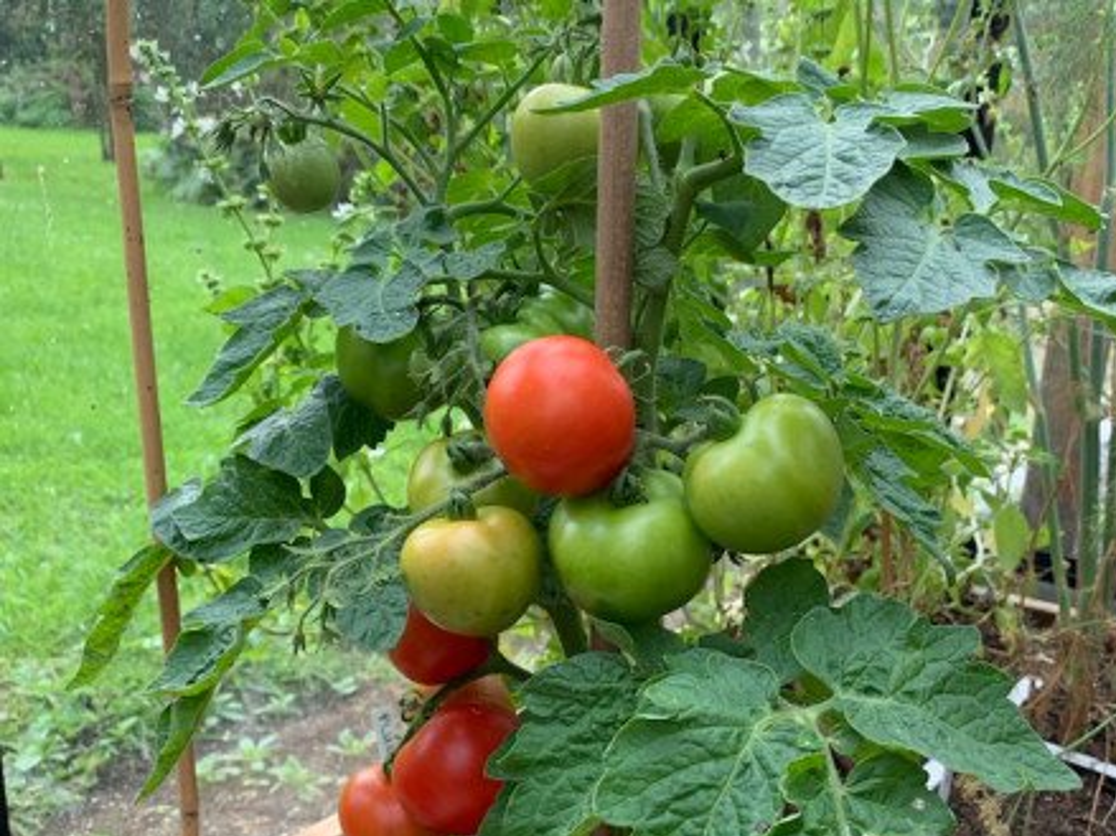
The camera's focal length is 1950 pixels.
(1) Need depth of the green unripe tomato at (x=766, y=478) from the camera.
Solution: 83.7 centimetres
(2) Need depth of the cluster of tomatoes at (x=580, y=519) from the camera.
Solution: 87.1 centimetres
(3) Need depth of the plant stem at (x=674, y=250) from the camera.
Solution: 91.4 centimetres
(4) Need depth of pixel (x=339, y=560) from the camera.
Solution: 91.2 centimetres
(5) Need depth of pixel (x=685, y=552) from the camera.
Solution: 86.3 centimetres
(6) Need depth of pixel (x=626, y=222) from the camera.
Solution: 87.4 centimetres
